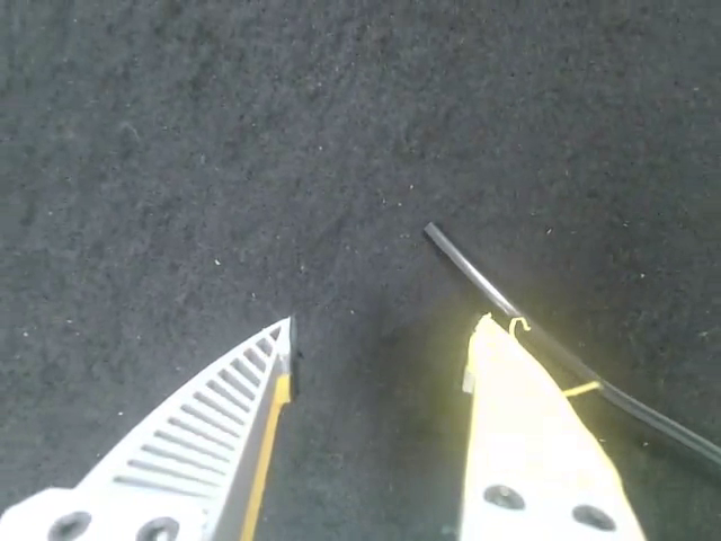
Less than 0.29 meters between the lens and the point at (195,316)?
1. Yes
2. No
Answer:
1
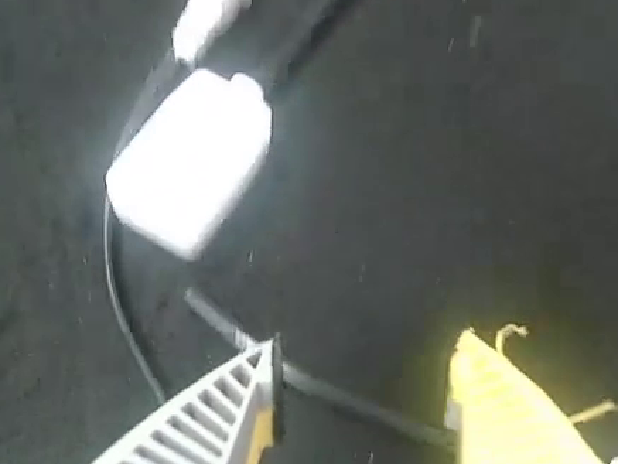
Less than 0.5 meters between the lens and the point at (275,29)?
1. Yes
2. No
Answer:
1
